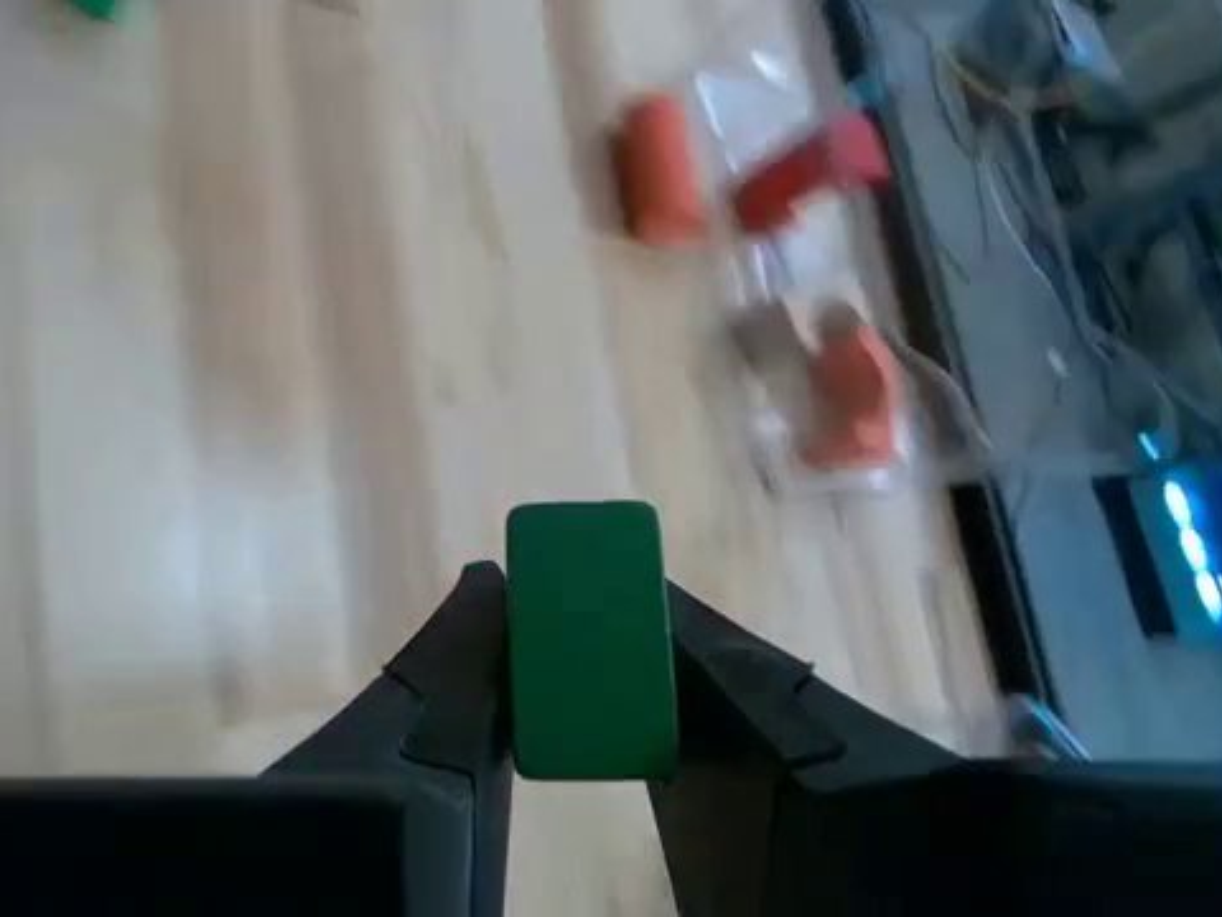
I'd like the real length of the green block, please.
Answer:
It's 3 centimetres long.
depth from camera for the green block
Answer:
8 centimetres, roughly.
